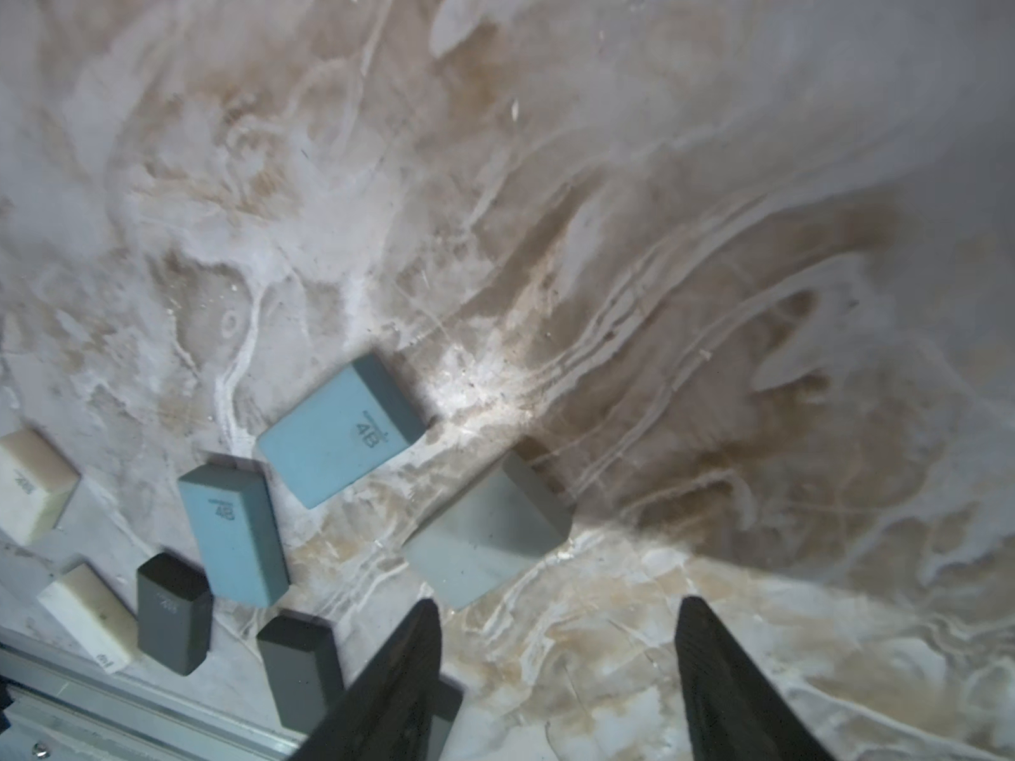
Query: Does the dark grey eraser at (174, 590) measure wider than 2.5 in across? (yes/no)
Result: no
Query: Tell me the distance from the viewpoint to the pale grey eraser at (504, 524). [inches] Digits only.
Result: 4.3
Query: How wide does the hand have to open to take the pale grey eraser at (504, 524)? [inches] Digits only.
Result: 1.0
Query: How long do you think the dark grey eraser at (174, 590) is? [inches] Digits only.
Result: 1.8
